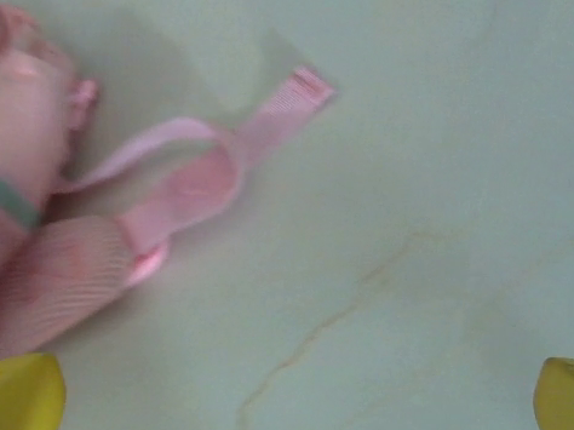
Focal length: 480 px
Compared with the fingertips, the backpack near (0,104) sits off to the side by 132 millimeters left.
In the wrist camera image, pointing straight at the backpack near (0,104) requires the gripper to move up.
